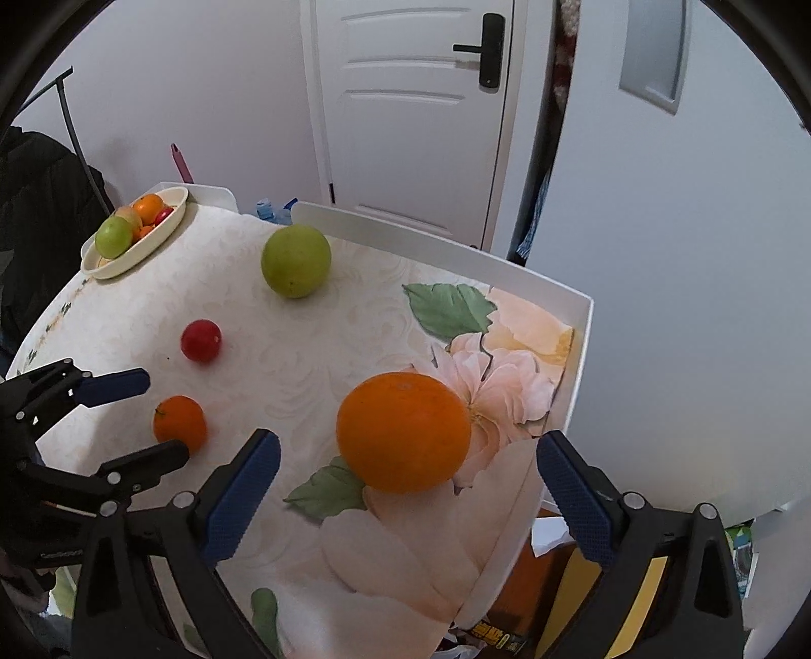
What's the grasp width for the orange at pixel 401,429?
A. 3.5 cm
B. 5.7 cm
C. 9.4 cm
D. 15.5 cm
B
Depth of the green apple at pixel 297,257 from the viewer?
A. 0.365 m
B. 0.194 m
B
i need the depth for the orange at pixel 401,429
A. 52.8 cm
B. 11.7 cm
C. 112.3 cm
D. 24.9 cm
B
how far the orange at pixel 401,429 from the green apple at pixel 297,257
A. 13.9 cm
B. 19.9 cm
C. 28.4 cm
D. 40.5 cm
A
